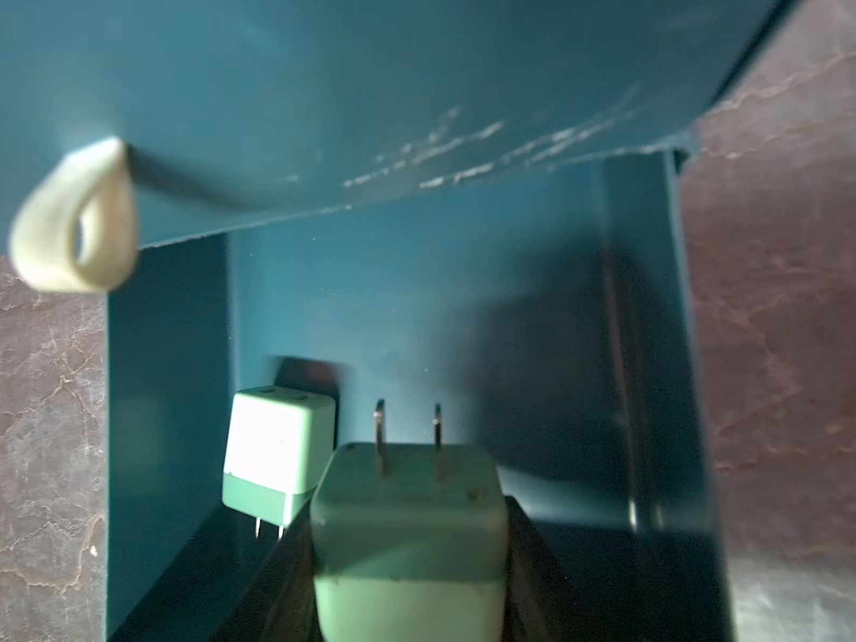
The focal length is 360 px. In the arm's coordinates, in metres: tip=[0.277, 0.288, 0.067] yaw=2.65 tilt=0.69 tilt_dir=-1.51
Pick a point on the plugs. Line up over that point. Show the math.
Plugs: at (407, 528)
Where the gripper would land: (409, 520)
Offset right in the picture ≈ 0.010 m
Offset up in the picture ≈ 0.009 m (measured in the arm's xy plane; from this camera angle, the point appears below the landing spot)
Picture right, in the arm's axes = (cos(yaw), sin(yaw)) = (cos(2.65), sin(2.65)) = (-0.882, 0.472)
Picture up, in the arm's axes = (-sin(yaw), cos(yaw)) = (-0.472, -0.882)
Move = offset right × picture right + offset up × picture up = 0.010 × (-0.882, 0.472) + 0.009 × (-0.472, -0.882) = (-0.013, -0.003) m
Goal = tip + move = (0.277, 0.288) + (-0.013, -0.003) = (0.264, 0.285) m
Length of the move = √((-0.013)² + (-0.003)²) = 0.013 m
Lined up before moving (within 0.02 m)? 0.013 < 0.02, so yes
